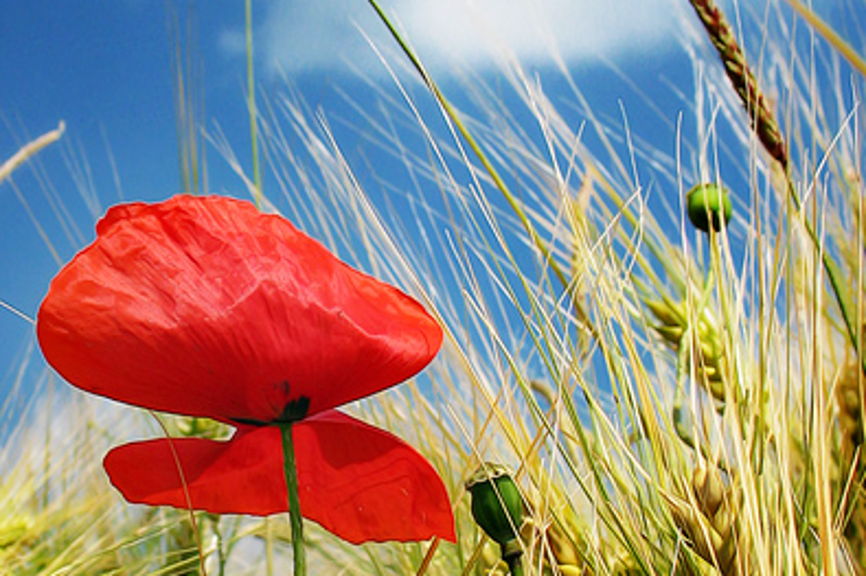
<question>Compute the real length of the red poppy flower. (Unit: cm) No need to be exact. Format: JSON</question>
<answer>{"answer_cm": 7}</answer>
